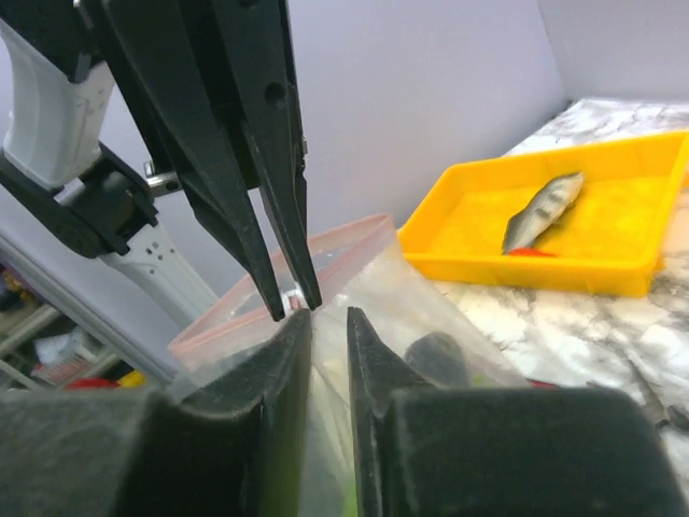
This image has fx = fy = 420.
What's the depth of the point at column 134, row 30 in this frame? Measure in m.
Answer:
Along the camera's viewing axis, the point at column 134, row 30 is 0.130 metres out.
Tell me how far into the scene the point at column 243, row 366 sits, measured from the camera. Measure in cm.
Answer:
Measured from the camera, the point at column 243, row 366 is 9.3 centimetres away.
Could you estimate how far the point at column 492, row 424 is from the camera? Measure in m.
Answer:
From where the picture was taken, the point at column 492, row 424 is about 0.032 metres away.
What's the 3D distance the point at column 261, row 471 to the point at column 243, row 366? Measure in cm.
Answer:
From the point at column 261, row 471 to the point at column 243, row 366 it is 3.4 centimetres.
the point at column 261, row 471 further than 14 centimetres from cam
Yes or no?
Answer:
no
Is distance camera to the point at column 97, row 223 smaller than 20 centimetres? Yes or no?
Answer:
no
